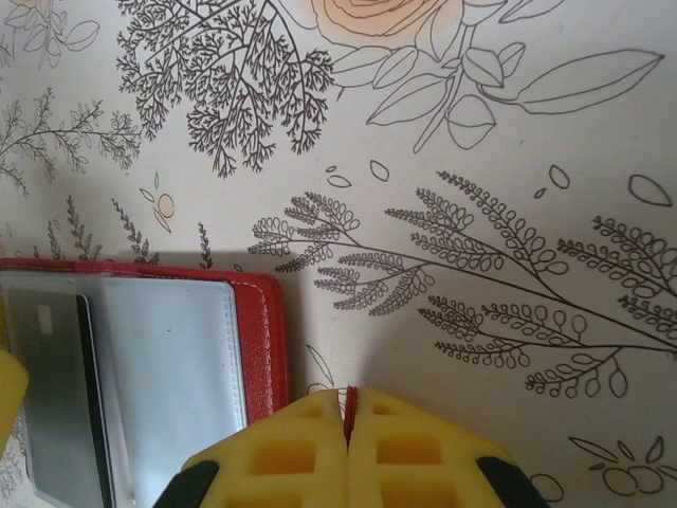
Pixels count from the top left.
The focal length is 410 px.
Measured in 3D, the distance from point (340, 207) to point (290, 32) is 4.3 cm.
The range from the camera to point (132, 345) is 12.6 cm.
Point (75, 366) lies at roughly 14.3 cm from the camera.
The direct distance between point (132, 345) and point (426, 197) works out to 10.0 cm.
In this image, the depth of point (468, 241) is roughly 8.1 cm.
Point (340, 207) is more remote from the camera than point (563, 319) by 2.1 cm.
Point (290, 32) lies at roughly 9.5 cm from the camera.
